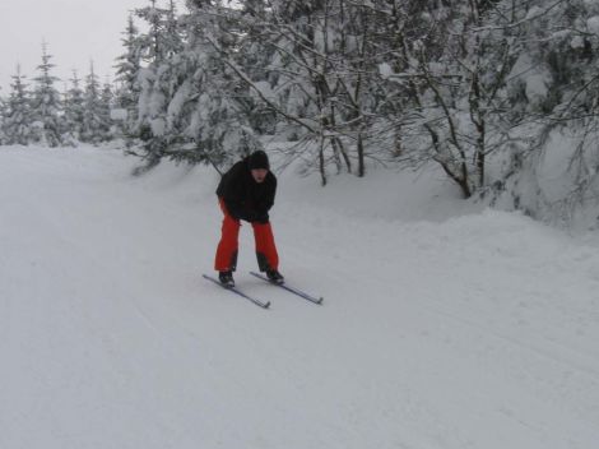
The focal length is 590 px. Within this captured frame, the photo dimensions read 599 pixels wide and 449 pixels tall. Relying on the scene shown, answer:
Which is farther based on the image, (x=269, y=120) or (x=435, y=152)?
(x=269, y=120)

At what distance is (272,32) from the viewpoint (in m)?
13.4

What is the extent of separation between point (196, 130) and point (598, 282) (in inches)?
585

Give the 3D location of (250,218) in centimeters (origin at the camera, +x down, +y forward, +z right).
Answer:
(-8, 783, -66)

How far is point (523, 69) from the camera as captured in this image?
405 inches

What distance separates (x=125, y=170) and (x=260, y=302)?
26.5 meters

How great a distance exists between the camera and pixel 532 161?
32.6 ft

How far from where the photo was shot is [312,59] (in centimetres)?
1427

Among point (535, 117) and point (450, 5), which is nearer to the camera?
point (535, 117)

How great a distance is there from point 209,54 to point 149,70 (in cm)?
782

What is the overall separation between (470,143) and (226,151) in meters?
9.61

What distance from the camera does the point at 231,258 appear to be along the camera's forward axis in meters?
7.64

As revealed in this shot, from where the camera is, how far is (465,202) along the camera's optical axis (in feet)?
37.4

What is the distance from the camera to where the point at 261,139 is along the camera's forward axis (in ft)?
67.7

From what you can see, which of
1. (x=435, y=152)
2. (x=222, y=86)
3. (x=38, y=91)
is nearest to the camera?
(x=435, y=152)

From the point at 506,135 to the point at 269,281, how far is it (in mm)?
4996

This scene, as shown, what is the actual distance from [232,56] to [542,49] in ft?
32.7

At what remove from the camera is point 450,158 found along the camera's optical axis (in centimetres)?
1090

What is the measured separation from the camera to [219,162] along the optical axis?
64.6ft

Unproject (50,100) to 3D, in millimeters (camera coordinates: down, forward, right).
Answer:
(-12532, 59253, -25141)

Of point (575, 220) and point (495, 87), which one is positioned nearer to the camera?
point (575, 220)

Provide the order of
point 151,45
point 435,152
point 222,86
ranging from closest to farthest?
point 435,152 < point 222,86 < point 151,45

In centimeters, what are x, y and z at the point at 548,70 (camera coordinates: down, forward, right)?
(-260, 998, 422)
